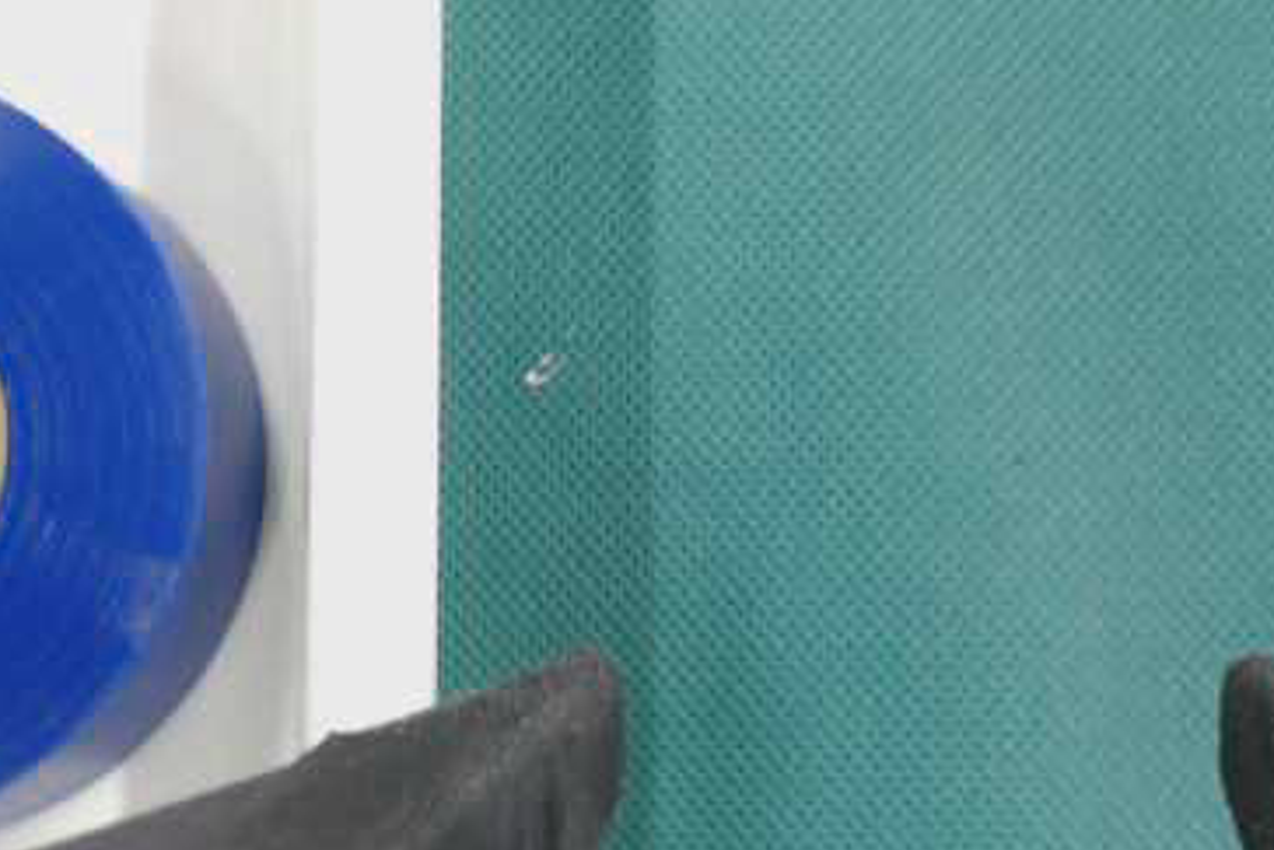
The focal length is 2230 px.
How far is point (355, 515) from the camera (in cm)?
18.6
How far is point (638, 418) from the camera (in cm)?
22.8
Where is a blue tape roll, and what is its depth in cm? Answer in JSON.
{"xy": [43, 659], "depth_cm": 20.8}
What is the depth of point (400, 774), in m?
0.115
